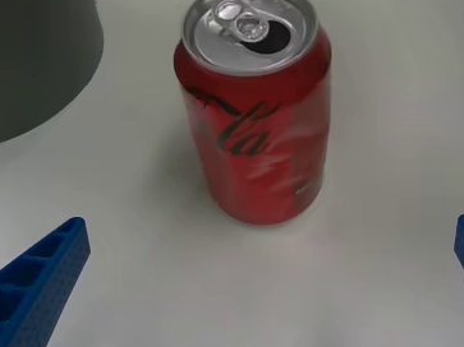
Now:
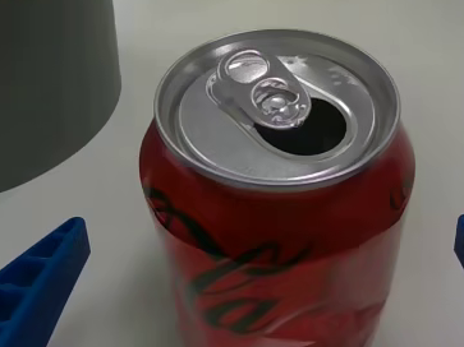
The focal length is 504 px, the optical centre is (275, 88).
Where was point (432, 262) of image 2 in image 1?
[360, 108]
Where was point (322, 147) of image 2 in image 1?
[279, 47]
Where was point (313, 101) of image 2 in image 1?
[269, 22]
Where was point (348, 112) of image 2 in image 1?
[289, 25]
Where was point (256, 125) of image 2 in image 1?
[241, 42]
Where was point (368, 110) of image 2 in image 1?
[301, 21]
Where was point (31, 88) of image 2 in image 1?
[50, 43]
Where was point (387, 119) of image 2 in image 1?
[312, 24]
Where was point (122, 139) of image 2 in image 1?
[119, 68]
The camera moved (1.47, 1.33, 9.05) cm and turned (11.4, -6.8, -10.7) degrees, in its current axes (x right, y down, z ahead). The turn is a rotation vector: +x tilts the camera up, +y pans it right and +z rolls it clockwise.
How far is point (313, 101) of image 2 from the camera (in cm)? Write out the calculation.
Same point in image 1: (269, 22)
Lens distortion: small
Corrected for the turn = (269, 22) rotated by (-11.4, 6.8, 10.7) degrees = (332, 128)
Shift in y = 128 - 101 = 27 px
Pixels from centre = 128 - 88 = 40 px
Depth = (focal length × move down - pixels from centre × move ahead) / shift = (504 × 1.33 - 40 × 9.05) / 27 = (670.32 - 362) / 27 = 308.32 / 27 = 11.4 cm
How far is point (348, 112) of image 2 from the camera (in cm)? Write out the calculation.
Same point in image 1: (289, 25)
Lens distortion: small
Corrected for the turn = (289, 25) rotated by (-11.4, 6.8, 10.7) degrees = (351, 134)
Shift in y = 134 - 112 = 22 px
Pixels from centre = 134 - 88 = 46 px
Depth = (focal length × move down - pixels from centre × move ahead) / shift = (504 × 1.33 - 46 × 9.05) / 22 = (670.32 - 416.3) / 22 = 254.02 / 22 = 11.5 cm
